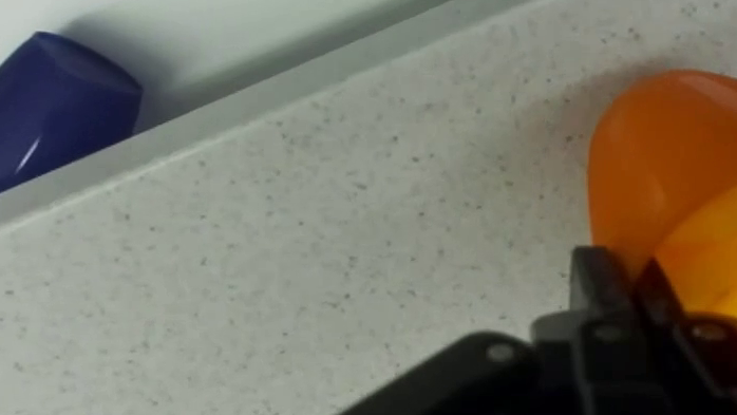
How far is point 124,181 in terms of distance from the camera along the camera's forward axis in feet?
0.79

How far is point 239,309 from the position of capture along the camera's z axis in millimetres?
267

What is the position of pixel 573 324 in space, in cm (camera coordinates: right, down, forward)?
(3.5, 2.0, 13.0)

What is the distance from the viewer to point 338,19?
0.39m

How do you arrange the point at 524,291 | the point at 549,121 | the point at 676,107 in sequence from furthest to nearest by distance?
the point at 524,291, the point at 549,121, the point at 676,107

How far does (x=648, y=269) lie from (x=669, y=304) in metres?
0.01

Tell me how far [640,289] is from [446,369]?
0.158ft

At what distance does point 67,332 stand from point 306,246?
0.08 m

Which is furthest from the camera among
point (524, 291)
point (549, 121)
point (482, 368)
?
point (524, 291)

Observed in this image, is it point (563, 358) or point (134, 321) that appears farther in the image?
point (134, 321)

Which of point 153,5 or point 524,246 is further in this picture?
point 153,5

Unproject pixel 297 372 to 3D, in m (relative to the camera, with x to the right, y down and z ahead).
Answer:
(-0.025, 0.059, 0.282)

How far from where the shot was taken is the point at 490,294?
271 millimetres

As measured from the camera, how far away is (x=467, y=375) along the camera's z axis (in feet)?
0.37

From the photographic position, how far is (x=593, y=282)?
14.4 centimetres

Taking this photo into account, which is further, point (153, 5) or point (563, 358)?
point (153, 5)

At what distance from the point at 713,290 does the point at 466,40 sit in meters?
0.10

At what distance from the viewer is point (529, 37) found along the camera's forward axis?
0.739 feet

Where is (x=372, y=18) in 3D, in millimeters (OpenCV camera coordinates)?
(2, -94, 386)

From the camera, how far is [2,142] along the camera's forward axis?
13.72 inches

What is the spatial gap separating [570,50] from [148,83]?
0.24 metres

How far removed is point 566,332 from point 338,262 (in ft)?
0.45

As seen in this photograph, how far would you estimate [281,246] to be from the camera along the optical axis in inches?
10.05
